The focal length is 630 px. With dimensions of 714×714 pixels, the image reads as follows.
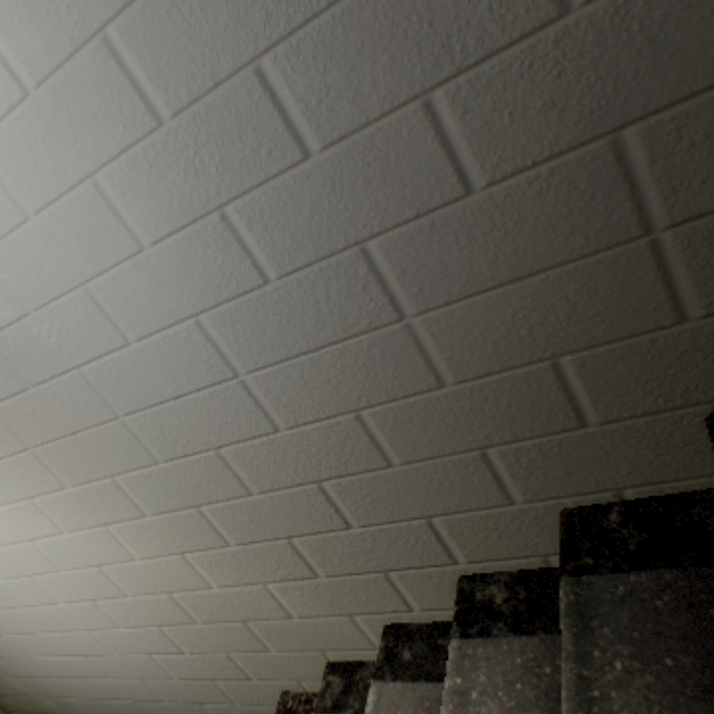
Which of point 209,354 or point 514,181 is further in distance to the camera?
point 209,354

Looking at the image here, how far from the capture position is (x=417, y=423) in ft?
4.31

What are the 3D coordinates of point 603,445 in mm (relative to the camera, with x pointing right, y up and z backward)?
(445, -163, -1243)

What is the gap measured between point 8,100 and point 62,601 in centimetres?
188

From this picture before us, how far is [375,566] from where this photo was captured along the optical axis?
164 centimetres

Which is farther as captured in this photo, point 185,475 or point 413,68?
point 185,475

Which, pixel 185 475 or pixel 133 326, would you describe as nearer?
pixel 133 326

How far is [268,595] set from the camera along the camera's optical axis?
6.09ft

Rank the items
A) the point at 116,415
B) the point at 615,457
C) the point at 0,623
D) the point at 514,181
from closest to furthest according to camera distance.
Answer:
the point at 514,181
the point at 615,457
the point at 116,415
the point at 0,623

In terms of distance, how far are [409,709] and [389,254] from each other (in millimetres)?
1119

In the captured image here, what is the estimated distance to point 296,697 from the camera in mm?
2161

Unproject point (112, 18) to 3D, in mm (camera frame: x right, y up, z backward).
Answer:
(-386, 530, -954)

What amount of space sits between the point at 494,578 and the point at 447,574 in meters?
0.12

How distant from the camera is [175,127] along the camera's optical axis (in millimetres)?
1041

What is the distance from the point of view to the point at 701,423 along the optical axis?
1.17 metres

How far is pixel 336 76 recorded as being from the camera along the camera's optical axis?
3.09 feet

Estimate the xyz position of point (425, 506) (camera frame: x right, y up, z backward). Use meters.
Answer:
(0.14, -0.34, -1.46)

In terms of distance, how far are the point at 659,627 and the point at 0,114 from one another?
1431 millimetres

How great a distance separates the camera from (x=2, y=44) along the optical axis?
101 centimetres

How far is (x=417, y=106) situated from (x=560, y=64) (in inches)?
7.5

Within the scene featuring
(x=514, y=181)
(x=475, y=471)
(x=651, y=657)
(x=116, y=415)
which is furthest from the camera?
(x=116, y=415)

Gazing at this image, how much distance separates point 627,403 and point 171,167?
90 centimetres

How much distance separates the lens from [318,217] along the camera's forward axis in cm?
109
